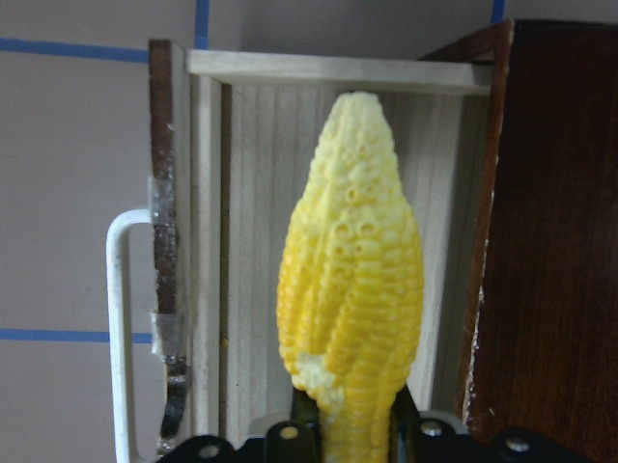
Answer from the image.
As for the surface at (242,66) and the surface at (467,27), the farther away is the surface at (467,27).
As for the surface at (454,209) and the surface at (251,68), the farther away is the surface at (454,209).
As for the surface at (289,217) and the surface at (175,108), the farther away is the surface at (289,217).
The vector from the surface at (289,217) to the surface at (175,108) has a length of 9.3 cm.
